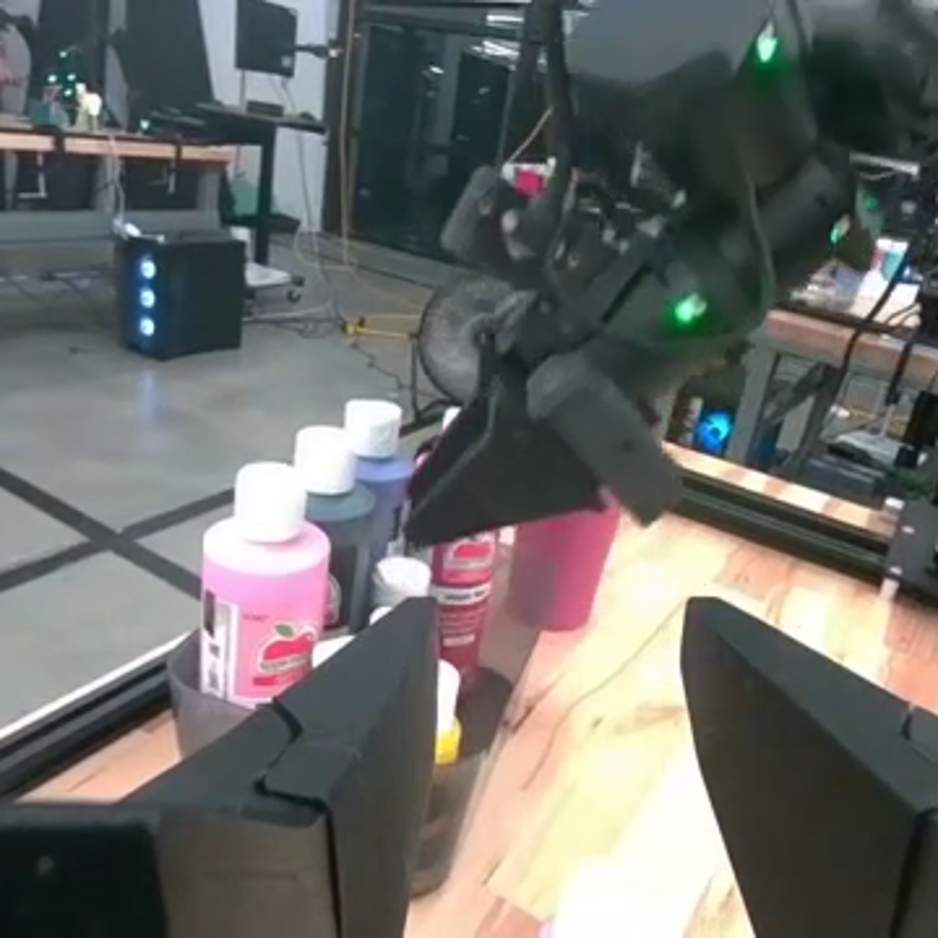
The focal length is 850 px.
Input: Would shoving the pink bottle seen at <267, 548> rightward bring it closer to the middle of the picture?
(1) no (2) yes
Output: 2
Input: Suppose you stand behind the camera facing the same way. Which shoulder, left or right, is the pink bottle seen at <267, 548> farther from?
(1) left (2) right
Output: 2
